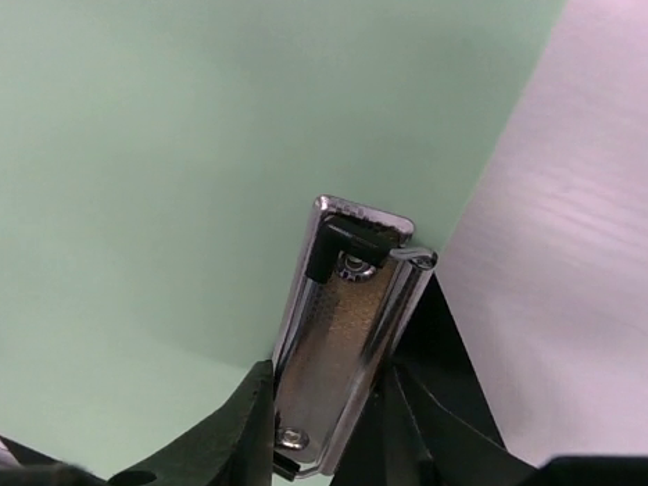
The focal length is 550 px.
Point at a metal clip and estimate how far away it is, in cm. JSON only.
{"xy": [358, 286], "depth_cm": 13.4}
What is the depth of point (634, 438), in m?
0.20
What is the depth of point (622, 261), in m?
0.17
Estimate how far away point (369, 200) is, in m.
0.14
